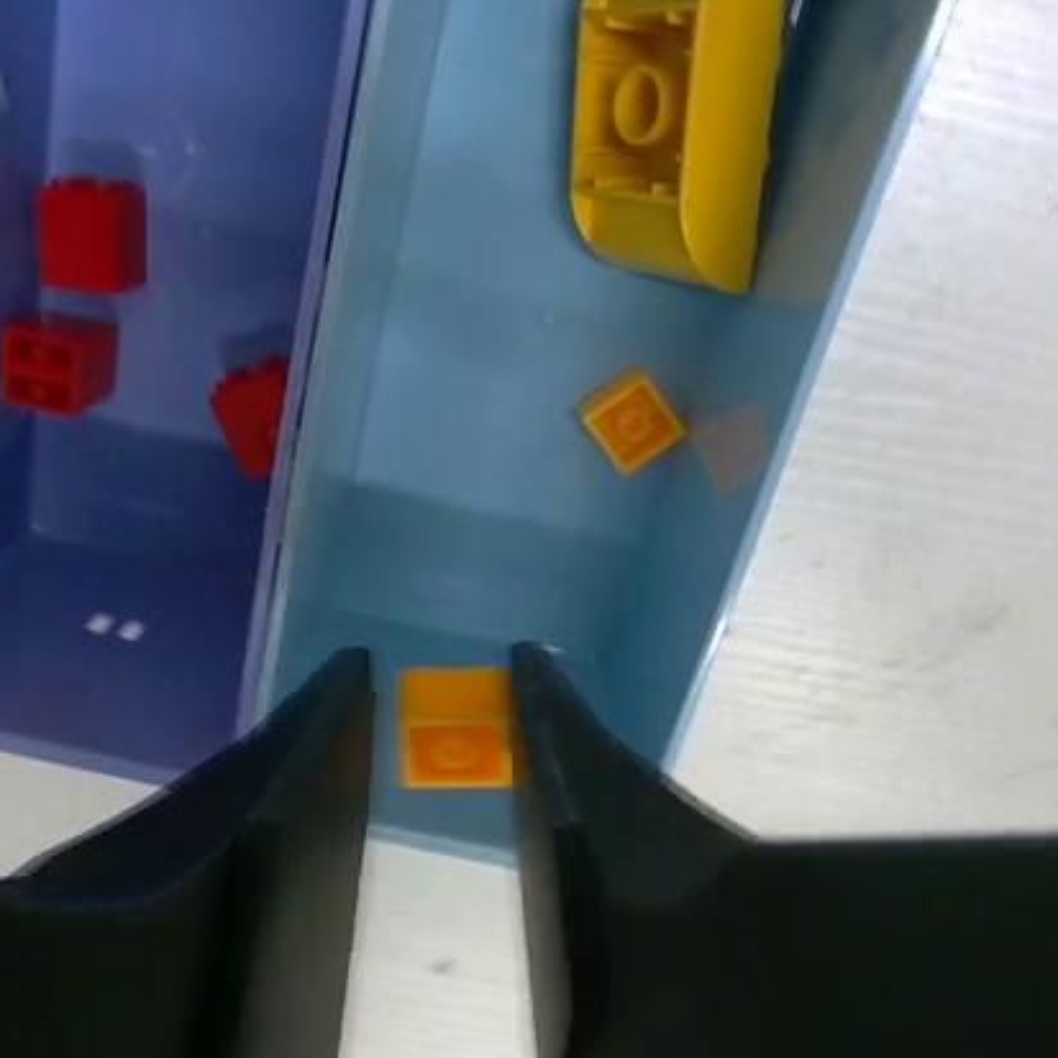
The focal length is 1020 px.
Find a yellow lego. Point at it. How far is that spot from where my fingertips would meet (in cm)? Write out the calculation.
Where the fingertips would meet: at (440, 666), depth ~ 14.9 cm
Yellow lego: at (628, 413), depth ~ 21.1 cm
Forward = object depth - fingertip depth = 21.1 - 14.9 = 6.2 cm
Right of the fingertips ~ 3.7 cm
Down from the fingertips ~ -4.4 cm
Straight-line distance = sqrt(forward**2 + right**2 + down**2) = sqrt(6.2**2 + 3.7**2 + (-4.4)**2) = 8.5 cm
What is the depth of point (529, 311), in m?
0.215
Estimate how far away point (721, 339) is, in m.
0.203
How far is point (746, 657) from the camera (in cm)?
24.7
